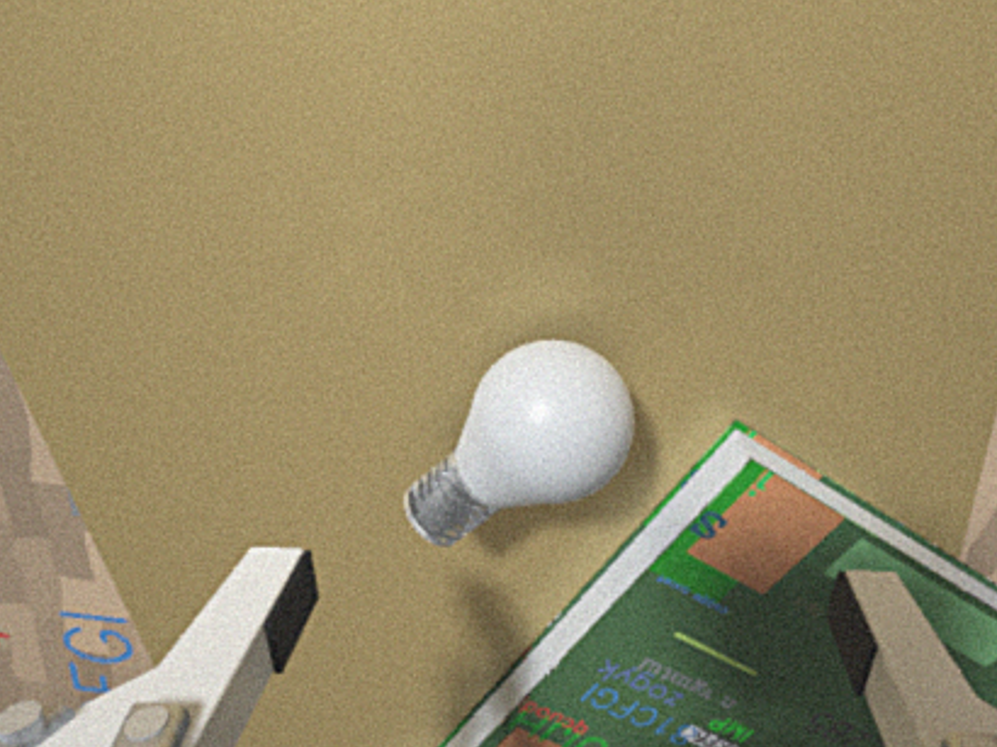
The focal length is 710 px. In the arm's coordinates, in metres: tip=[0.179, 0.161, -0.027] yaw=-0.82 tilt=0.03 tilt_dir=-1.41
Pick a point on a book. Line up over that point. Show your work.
Book: at (738, 670)
Where the gripper would land: (575, 493)
Offset right in the picture: about 0.045 m
Offset up in the picture: about -0.066 m
Picture right, in the arm's axes = (cos(yaw), sin(yaw)) = (cos(-0.82), sin(-0.82)) = (0.682, -0.731)
Picture up, in the arm's axes = (-sin(yaw), cos(yaw)) = (0.731, 0.682)
Move = offset right * picture right + offset up * picture up = 0.045 * (0.682, -0.731) + (-0.066) * (0.731, 0.682) = (-0.018, -0.078) m
New position = tip + move = (0.179, 0.161) + (-0.018, -0.078) = (0.161, 0.083) m
Length of the move = sqrt((-0.018)^2 + (-0.078)^2) = 0.080 m
Lined up to begin with (within 0.02 m)? 0.080 >= 0.02, so no
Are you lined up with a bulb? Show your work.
Bulb: at (528, 441)
Where the gripper would land: (575, 493)
Offset right in the picture: about -0.009 m
Offset up in the picture: about 0.012 m
Picture right, in the arm's axes = (cos(yaw), sin(yaw)) = (cos(-0.82), sin(-0.82)) = (0.682, -0.731)
Picture up, in the arm's axes = (-sin(yaw), cos(yaw)) = (0.731, 0.682)
Move = offset right * picture right + offset up * picture up = -0.009 * (0.682, -0.731) + 0.012 * (0.731, 0.682) = (0.003, 0.015) m
New position = tip + move = (0.179, 0.161) + (0.003, 0.015) = (0.182, 0.176) m
Length of the move = sqrt(0.003^2 + 0.015^2) = 0.015 m
Lined up (within 0.02 m)? 0.015 < 0.02, so yes
